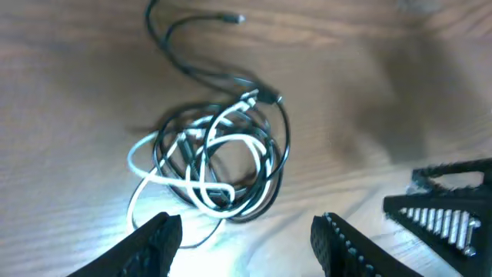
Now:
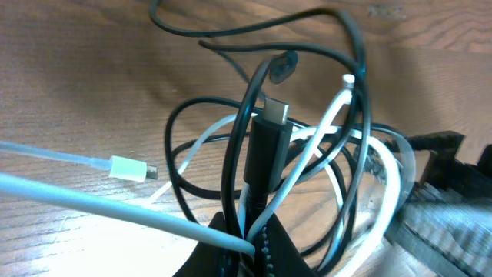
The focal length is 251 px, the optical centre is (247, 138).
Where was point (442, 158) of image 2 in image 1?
moved
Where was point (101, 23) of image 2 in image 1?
[154, 48]
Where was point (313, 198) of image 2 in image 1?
[353, 196]
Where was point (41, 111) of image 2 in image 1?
[110, 129]
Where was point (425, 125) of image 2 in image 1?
[467, 116]
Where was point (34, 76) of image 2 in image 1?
[103, 99]
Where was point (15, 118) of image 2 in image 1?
[91, 136]
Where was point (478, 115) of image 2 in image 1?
out of view
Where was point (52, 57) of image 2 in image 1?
[116, 81]
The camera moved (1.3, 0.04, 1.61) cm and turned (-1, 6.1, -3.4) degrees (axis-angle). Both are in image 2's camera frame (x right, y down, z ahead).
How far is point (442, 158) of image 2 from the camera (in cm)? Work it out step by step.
Match in image 1: it moved, so can't triangulate
Depth ~ 19.2 cm
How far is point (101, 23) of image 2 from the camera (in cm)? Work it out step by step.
Match in image 1: (154, 48)
Lens distortion: small
Without the rotation = (154, 48) rotated by (1, -6.1, 3.4) degrees = (128, 32)
Parallax in x = 128 - 101 = 27 px
Pixels from centre = 128 - 247 = -119 px
Depth = (focal length * move right - pixels from centre * move ahead) / parallax = (251 * 1.3 - (-119) * 1.61) / 27 = (326.3 - (-191.59)) / 27 = 517.89 / 27 = 19.2 cm
